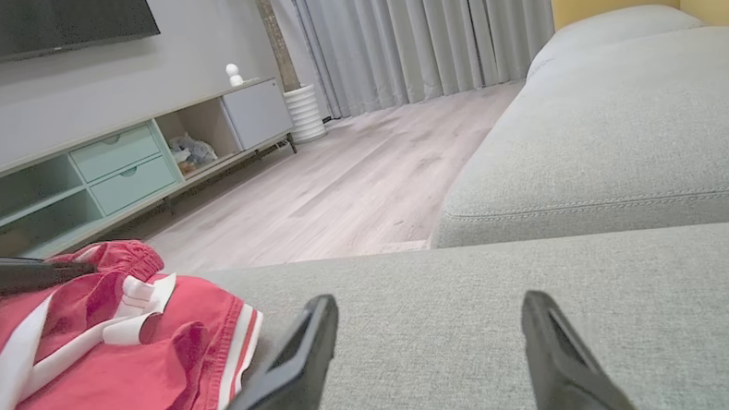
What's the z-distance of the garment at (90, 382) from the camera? 0.26 m from the camera.
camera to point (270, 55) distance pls 3.58 m from the camera.
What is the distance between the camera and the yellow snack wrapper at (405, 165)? I don't see any yellow snack wrapper in this image.
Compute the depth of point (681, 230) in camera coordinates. Around 0.29 m.
